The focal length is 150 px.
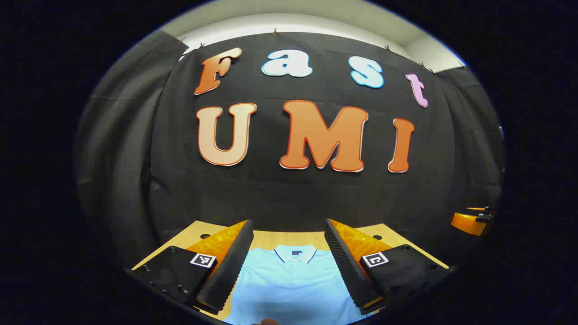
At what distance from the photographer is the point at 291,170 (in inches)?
24.20

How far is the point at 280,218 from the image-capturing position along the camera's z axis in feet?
2.18

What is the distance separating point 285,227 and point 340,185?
36.3cm

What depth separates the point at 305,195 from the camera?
64.0 cm

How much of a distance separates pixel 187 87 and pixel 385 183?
1231mm

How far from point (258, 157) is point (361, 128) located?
47.3 centimetres

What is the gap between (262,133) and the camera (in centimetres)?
58.5

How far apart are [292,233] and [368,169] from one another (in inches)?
20.33

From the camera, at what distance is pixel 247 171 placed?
619 millimetres

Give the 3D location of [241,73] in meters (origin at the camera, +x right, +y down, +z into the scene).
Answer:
(-0.234, -0.520, 0.541)

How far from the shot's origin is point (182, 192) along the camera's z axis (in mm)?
632

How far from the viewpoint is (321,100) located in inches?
21.55

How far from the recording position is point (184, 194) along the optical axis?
638mm

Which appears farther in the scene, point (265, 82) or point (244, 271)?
point (265, 82)

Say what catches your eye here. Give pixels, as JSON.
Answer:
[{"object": "shirt", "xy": [293, 289]}]

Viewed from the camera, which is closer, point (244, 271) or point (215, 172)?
point (244, 271)

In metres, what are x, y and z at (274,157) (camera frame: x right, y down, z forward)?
(-0.062, -0.044, 0.603)
